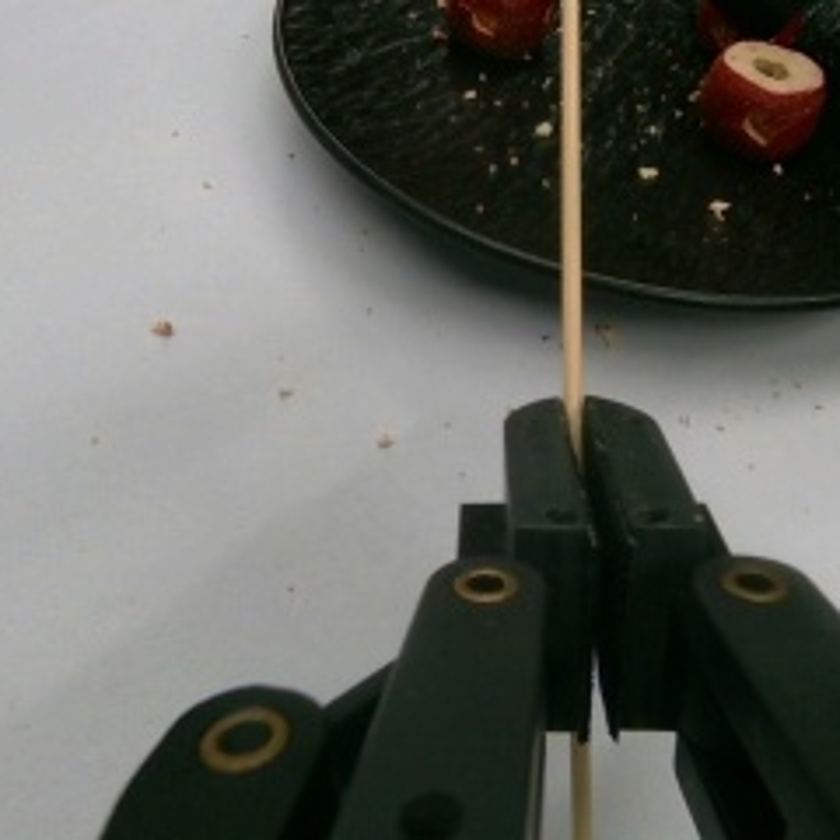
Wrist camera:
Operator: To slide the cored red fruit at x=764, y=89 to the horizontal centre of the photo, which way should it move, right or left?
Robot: left
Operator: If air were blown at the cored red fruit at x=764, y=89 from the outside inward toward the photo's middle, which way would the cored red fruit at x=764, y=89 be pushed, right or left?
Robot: left
